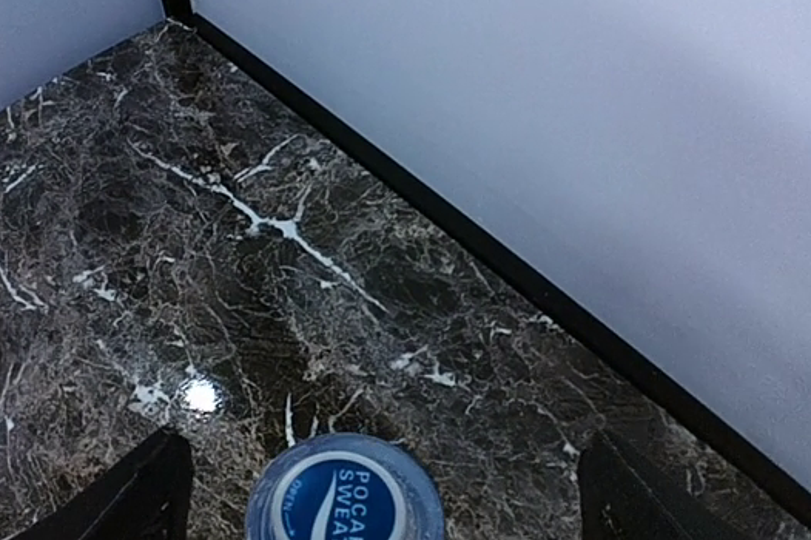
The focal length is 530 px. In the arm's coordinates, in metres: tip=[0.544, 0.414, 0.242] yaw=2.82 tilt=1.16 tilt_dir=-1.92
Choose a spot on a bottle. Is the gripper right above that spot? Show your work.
Bottle: at (324, 480)
Spot straight below the gripper: (379, 498)
Gap right in the picture ≈ -0.016 m
Gap up in the picture ≈ 0.006 m
Picture right, in the arm's axes = (cos(yaw), sin(yaw)) = (cos(2.82), sin(2.82)) = (-0.949, 0.316)
Picture up, in the arm's axes = (-sin(yaw), cos(yaw)) = (-0.316, -0.949)
Move = gap right * picture right + gap up * picture up = -0.016 * (-0.949, 0.316) + 0.006 * (-0.316, -0.949) = (0.013, -0.011) m
Target = tip + move = (0.544, 0.414) + (0.013, -0.011) = (0.557, 0.403) m
Distance to move = sqrt(0.013^2 + (-0.011)^2) = 0.017 m
Lined up (within 0.02 m)? 0.017 < 0.02, so yes
